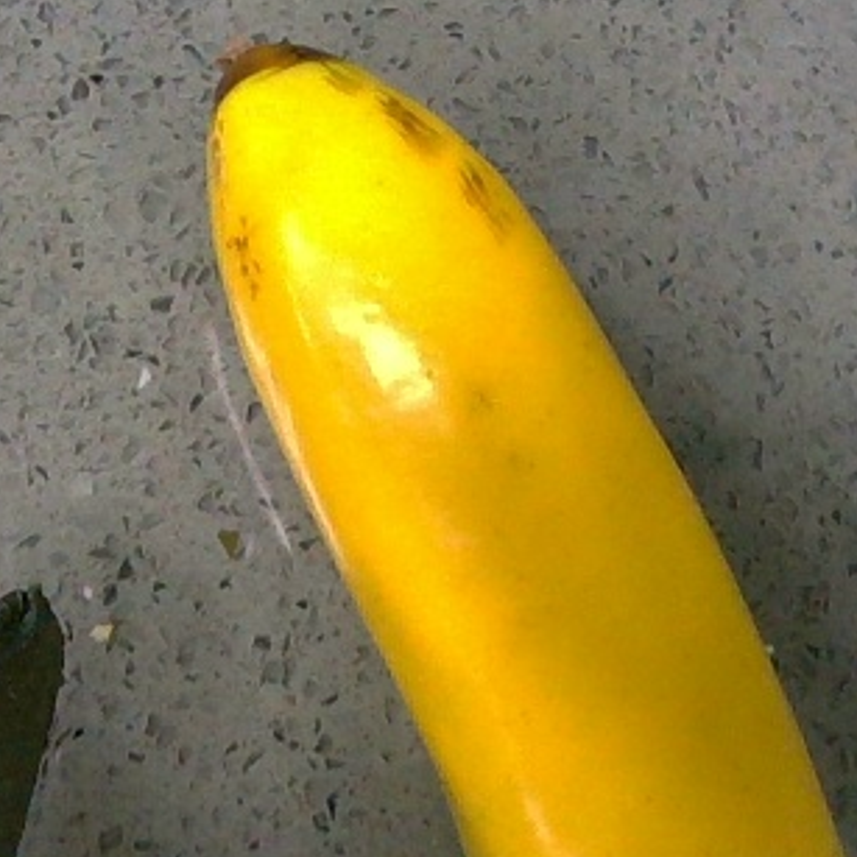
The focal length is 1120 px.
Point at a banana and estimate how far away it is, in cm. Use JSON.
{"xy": [523, 542], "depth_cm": 10.4}
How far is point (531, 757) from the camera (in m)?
0.104
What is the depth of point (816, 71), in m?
0.174
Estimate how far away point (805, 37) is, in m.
0.175
